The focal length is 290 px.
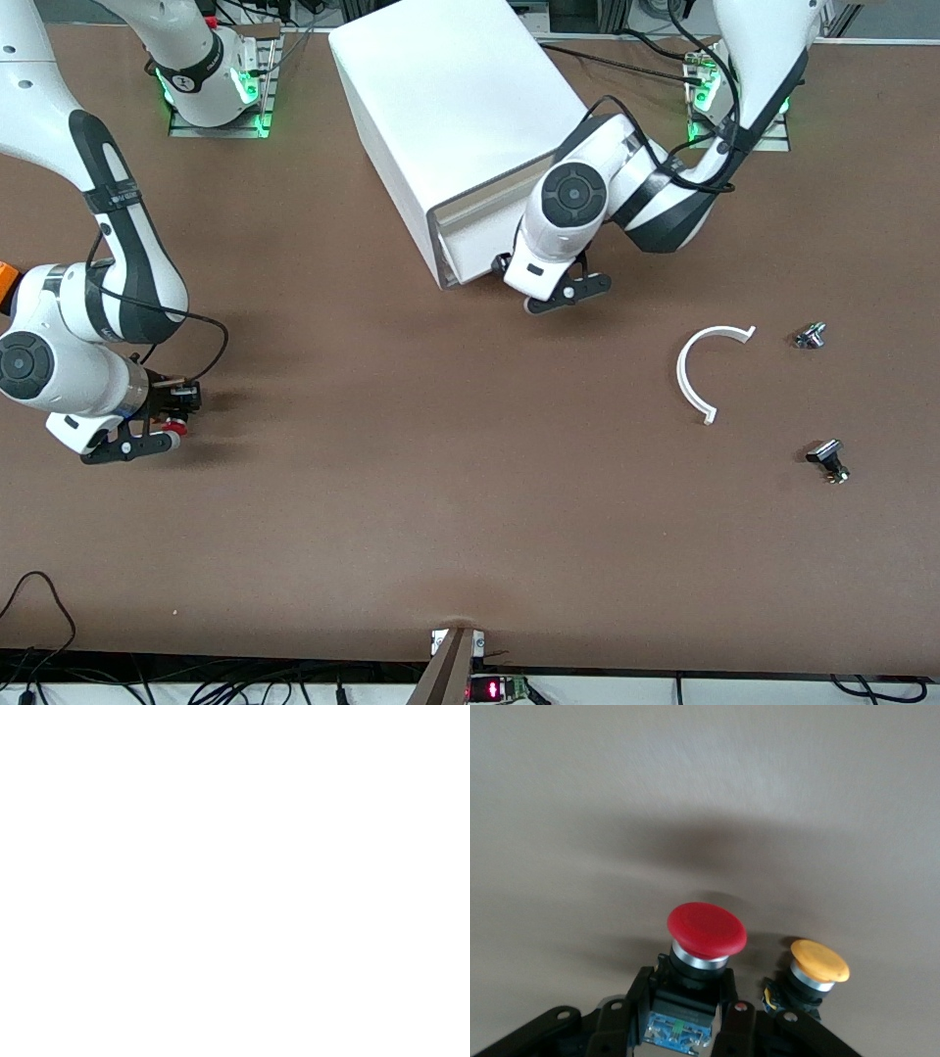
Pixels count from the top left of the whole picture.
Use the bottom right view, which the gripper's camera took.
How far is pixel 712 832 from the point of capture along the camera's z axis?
0.19 m

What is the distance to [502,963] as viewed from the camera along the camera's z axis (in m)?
0.22

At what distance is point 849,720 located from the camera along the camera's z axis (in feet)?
0.55

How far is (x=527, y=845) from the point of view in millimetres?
194

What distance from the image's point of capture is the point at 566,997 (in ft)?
0.73

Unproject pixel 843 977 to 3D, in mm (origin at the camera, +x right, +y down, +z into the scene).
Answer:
(87, 60, 179)

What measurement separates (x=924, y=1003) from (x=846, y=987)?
0.06m

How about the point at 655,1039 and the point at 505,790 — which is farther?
the point at 505,790

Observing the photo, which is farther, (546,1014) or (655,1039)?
(655,1039)

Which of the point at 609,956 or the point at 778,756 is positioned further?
the point at 609,956

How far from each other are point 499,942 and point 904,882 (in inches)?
11.68

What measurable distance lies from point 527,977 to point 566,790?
0.15 metres

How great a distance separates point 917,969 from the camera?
20.7 cm

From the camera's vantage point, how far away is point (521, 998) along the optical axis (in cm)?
22.6

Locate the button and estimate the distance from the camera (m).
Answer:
(705, 940), 0.131 m

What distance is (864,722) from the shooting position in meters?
0.17

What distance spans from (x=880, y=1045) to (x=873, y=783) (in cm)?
20.2

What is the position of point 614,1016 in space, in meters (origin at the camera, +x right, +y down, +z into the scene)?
(-0.036, 0.053, 0.111)
